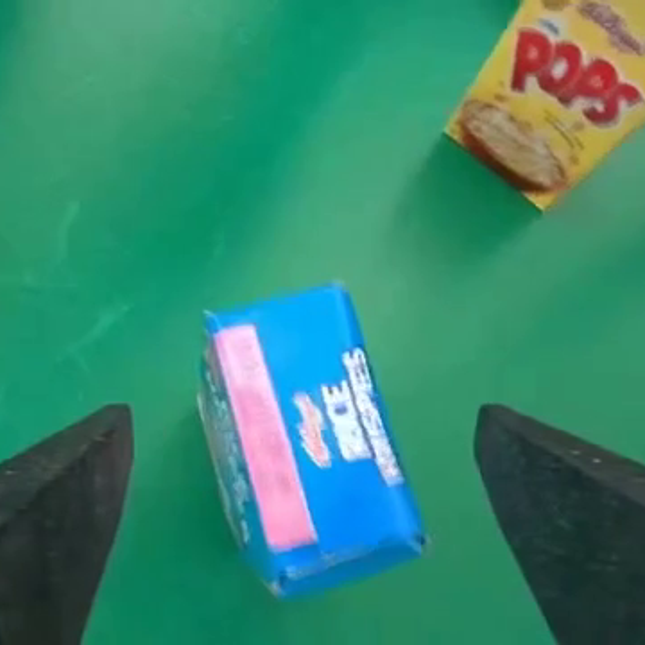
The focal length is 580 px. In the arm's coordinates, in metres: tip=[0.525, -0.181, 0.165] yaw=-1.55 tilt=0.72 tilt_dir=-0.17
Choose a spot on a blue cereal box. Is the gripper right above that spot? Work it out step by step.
Blue cereal box: at (301, 439)
Spot straight below the gripper: (278, 451)
Gap right in the image ≈ 0.006 m
Gap up in the image ≈ 0.003 m
Image right, in the arm's axes = (cos(yaw), sin(yaw)) = (cos(-1.55), sin(-1.55)) = (0.021, -1.000)
Image up, in the arm's axes = (-sin(yaw), cos(yaw)) = (1.000, 0.021)
Move = gap right × image right + gap up × image up = 0.006 × (0.021, -1.000) + 0.003 × (1.000, 0.021) = (0.003, -0.006) m
Goal = tip + move = (0.525, -0.181) + (0.003, -0.006) = (0.528, -0.187) m
Distance to move = √(0.003² + (-0.006)²) = 0.007 m
Lined up (within 0.02 m)? 0.007 < 0.02, so yes
